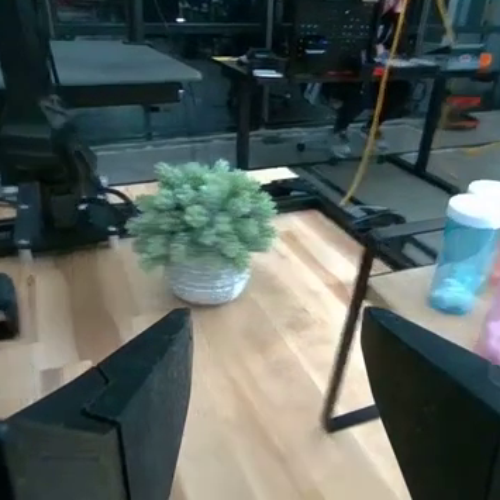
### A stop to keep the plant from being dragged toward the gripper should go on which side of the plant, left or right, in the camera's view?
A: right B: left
A: right

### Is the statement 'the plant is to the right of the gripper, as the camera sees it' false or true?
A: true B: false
B: false

